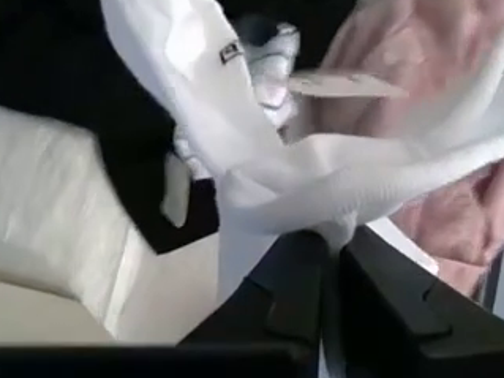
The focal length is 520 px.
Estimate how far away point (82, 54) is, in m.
0.339
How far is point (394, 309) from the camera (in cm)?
6.6
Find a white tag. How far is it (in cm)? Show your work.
Position in the image: (176, 171)
Edges: (174, 225), (179, 158)
Size in the image = √((179 − 174)² + (225 − 158)²) = 67 px
Actual size ≈ 5.2 cm
Distance = focal length × actual size / size in the image = 520 × 5.2 / 67 = 40.4 cm
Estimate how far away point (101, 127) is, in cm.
35.2
